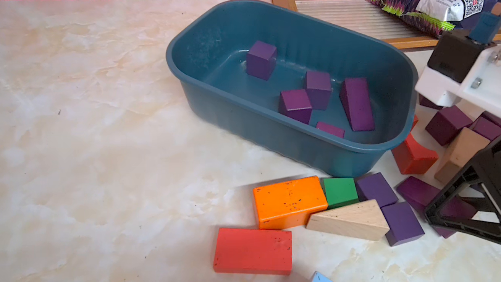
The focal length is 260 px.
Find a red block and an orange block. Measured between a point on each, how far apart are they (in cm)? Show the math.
Red block: pixel (251, 250), depth ≈ 20.0 cm
Orange block: pixel (286, 202), depth ≈ 21.0 cm
Gap across the image ≈ 4.3 cm
Depth gap = 21.0 - 20.0 = 1.0 cm
Straight-line distance = √(gap across the image² + depth gap²) = √(4.3² + 1.0²) = 4.4 cm
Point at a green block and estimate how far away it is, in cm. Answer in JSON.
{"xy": [340, 188], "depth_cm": 24.0}
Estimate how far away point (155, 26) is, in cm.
38.2
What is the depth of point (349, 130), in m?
0.301
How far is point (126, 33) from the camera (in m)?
0.367
